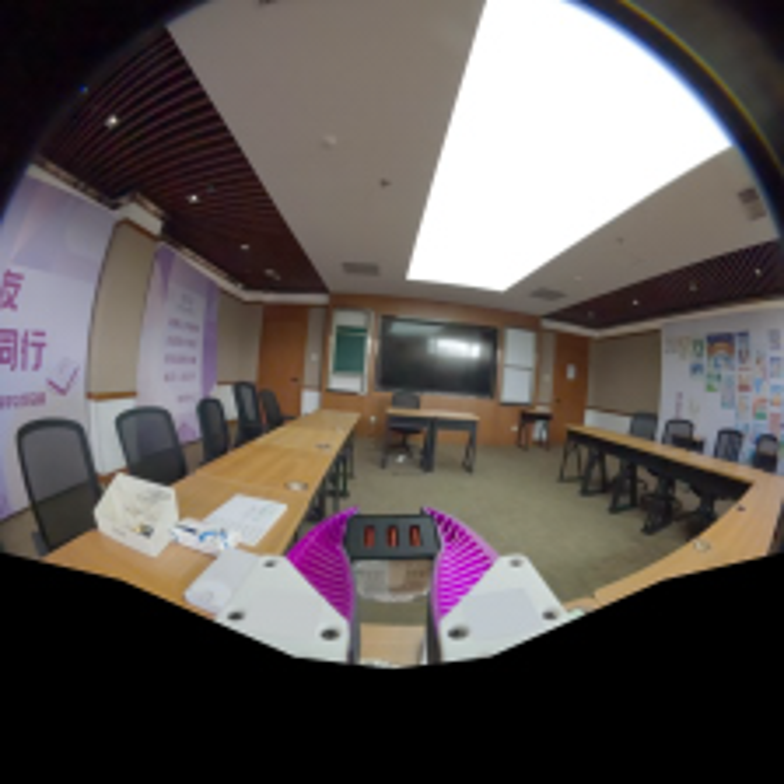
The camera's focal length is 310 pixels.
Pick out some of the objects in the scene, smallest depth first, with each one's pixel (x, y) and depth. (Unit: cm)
white paper sheet: [246, 516], 73.3 cm
black mesh office chair: [152, 449], 115.6 cm
black mesh office chair: [211, 418], 176.9 cm
black mesh office chair: [250, 425], 238.8 cm
black mesh office chair: [271, 411], 306.3 cm
purple banner: [176, 369], 318.4 cm
black mesh office chair: [642, 425], 321.8 cm
wooden desk: [432, 421], 375.6 cm
black mesh office chair: [404, 400], 473.1 cm
wooden door: [281, 355], 558.5 cm
large black display screen: [414, 355], 563.3 cm
whiteboard: [516, 386], 578.0 cm
wooden door: [572, 351], 589.2 cm

